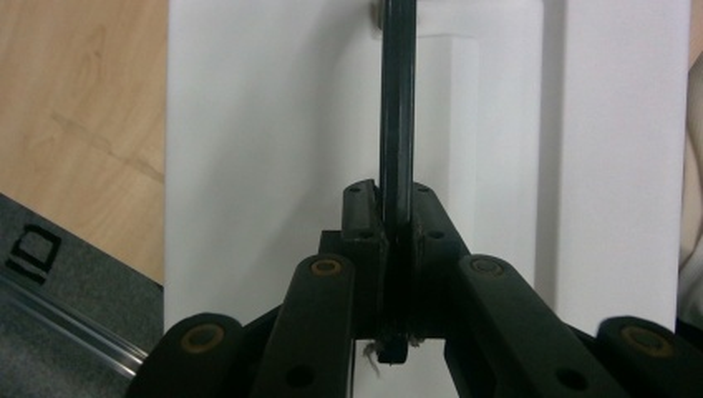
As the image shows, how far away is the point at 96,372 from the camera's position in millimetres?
970

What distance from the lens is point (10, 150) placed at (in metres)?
0.299

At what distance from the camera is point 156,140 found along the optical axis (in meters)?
0.290

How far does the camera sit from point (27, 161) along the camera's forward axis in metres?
0.299

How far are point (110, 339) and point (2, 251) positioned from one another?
368 mm

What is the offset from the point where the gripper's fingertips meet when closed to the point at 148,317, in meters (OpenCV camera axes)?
(-0.541, 0.302, 0.821)

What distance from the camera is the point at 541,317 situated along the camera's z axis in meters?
0.060

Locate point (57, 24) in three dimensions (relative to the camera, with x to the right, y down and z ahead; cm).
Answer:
(-23.5, -14.0, 28.5)

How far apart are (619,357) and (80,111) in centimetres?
36.6

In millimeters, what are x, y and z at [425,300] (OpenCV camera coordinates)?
(17, 23, 81)

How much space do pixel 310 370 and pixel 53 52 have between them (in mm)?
362

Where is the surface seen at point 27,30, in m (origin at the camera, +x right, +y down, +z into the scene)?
(-0.260, -0.135, 0.288)

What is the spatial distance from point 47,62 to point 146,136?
3.96 inches

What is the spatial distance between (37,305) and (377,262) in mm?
1253

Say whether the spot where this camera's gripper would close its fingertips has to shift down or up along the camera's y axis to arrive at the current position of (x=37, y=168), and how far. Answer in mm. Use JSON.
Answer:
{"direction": "up", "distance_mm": 34}

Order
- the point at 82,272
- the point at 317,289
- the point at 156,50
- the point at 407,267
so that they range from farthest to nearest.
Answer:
the point at 82,272
the point at 156,50
the point at 407,267
the point at 317,289

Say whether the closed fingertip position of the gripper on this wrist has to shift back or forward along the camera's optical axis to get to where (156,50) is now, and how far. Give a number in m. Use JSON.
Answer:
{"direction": "forward", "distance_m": 0.169}

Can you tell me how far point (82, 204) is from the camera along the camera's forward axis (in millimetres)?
301

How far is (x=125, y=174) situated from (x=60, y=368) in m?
1.035

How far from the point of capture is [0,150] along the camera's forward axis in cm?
29.9

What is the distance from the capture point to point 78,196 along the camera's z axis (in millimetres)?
301

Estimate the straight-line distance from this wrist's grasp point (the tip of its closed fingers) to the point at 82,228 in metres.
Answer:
0.304

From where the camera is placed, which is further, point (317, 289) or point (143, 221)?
point (143, 221)

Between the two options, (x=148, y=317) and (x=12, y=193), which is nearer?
(x=12, y=193)

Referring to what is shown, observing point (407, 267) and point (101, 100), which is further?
point (101, 100)

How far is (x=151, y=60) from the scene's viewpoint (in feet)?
0.930

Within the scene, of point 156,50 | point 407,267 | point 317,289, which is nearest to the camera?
point 317,289
